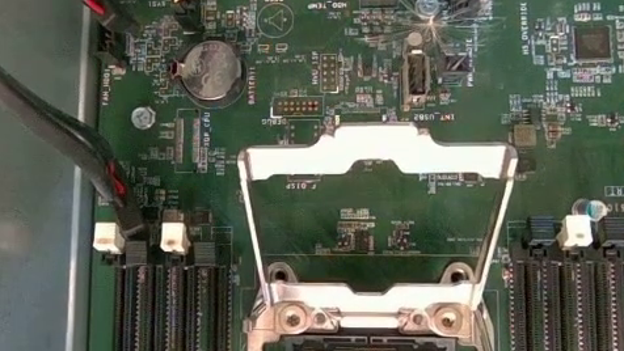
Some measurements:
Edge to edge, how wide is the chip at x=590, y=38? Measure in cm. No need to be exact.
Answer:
1
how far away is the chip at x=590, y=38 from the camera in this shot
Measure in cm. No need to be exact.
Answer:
16
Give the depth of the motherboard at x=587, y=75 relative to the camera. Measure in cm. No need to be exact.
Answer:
16
